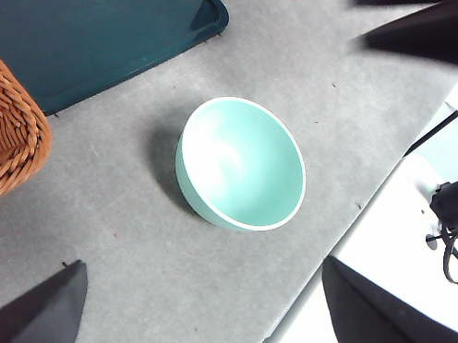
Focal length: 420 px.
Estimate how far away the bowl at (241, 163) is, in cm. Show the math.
Actual size ≈ 11.6 cm
Opposite edges: (174, 164), (304, 164)
Size in the image = 304 - 174 = 130 px
Depth = focal length * actual size / size in the image = 420 * 11.6 / 130 = 37.5 cm
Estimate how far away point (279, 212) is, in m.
0.353
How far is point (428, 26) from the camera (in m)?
0.160
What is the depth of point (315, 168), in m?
0.466
